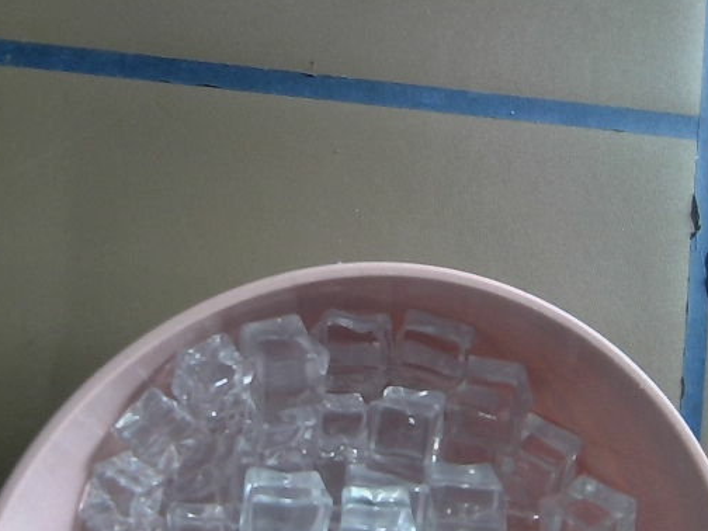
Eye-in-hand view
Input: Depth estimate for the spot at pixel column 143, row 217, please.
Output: Approximately 25.2 cm.
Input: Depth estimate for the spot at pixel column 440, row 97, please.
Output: Approximately 26.8 cm.
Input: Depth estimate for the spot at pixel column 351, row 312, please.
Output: Approximately 21.0 cm.
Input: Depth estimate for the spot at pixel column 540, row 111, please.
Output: Approximately 27.5 cm.
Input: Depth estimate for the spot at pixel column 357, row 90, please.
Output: Approximately 26.3 cm.
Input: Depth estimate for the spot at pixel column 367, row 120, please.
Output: Approximately 26.4 cm.
